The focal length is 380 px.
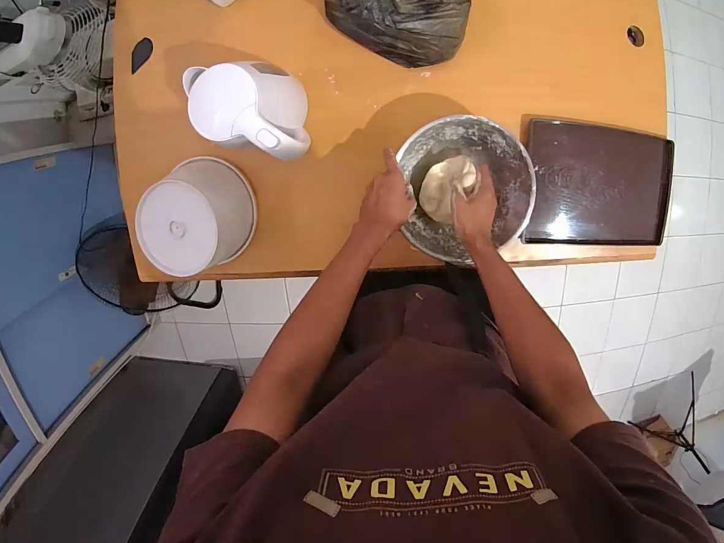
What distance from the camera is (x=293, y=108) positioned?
60.2cm

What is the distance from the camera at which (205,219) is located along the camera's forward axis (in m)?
0.582

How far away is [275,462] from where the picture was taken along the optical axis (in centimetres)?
26.5

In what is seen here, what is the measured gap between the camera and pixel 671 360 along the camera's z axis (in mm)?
1612

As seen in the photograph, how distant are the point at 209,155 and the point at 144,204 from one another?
162mm

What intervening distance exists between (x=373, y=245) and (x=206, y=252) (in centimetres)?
28.6

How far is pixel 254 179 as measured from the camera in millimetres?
672

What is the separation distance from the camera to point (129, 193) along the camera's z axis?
0.717 metres

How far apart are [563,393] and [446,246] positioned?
35.1 centimetres

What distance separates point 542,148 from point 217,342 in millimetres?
1687

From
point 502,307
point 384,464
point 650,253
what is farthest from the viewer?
point 650,253

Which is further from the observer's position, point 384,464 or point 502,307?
point 502,307

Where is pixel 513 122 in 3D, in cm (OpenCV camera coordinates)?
(27.1, -26.8, 60.4)

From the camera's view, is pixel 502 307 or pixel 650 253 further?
pixel 650 253

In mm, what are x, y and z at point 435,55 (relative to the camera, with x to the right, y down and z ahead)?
(120, -361, 550)

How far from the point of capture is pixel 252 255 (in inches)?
28.22

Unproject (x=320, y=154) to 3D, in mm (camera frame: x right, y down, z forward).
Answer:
(-75, -209, 656)

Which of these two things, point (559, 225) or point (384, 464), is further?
point (559, 225)

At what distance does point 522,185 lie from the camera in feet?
1.937

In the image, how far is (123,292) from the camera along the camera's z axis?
1.257 meters

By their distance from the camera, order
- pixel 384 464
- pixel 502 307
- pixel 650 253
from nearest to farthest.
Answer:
pixel 384 464 → pixel 502 307 → pixel 650 253

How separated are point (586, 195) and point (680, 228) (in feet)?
4.538

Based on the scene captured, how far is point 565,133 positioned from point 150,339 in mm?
1759
